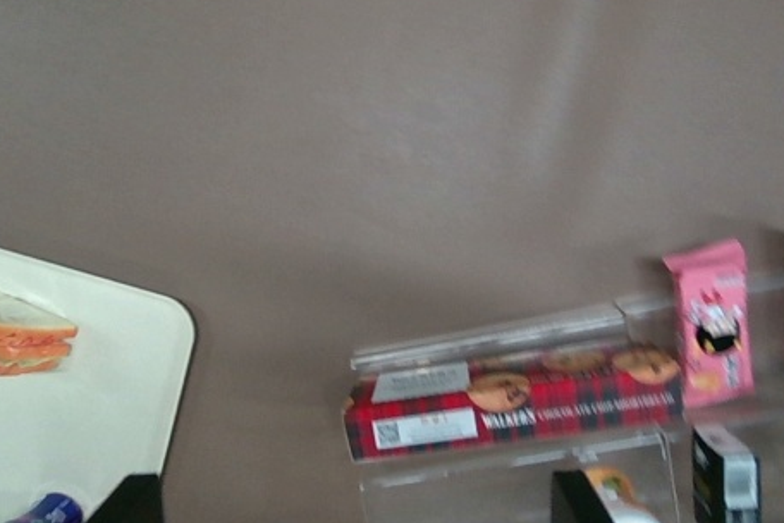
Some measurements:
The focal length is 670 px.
How far forward along the gripper's axis does the tartan cookie box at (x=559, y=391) sit relative to the gripper's fingertips (meters)? Leave out the unit.
0.305
How far across, left or right, is the tartan cookie box from the jaws (meters)? Leave out the unit. Positive means left.
-0.117
